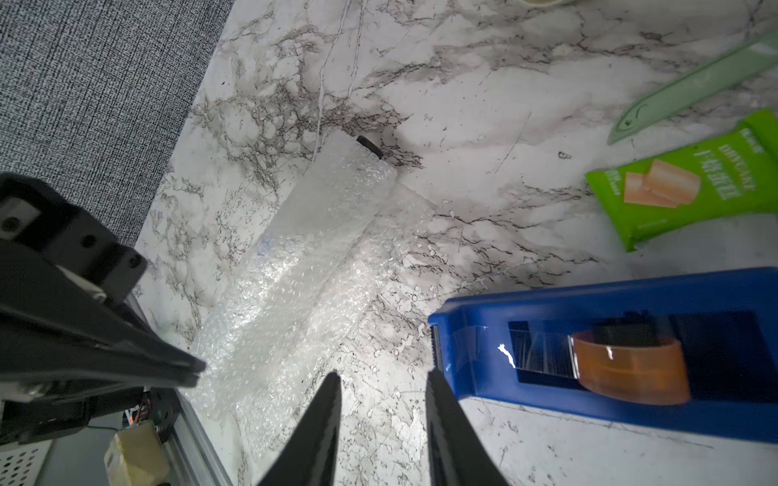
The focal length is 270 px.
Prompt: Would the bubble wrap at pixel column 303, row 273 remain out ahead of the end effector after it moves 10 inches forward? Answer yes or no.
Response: No

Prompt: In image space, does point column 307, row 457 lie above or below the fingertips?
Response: Below

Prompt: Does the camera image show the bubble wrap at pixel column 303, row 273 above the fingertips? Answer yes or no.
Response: Yes

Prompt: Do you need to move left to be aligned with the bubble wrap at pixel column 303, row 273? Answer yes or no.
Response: Yes

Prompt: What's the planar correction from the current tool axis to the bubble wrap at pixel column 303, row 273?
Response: Left 3.0 inches, down 2.5 inches

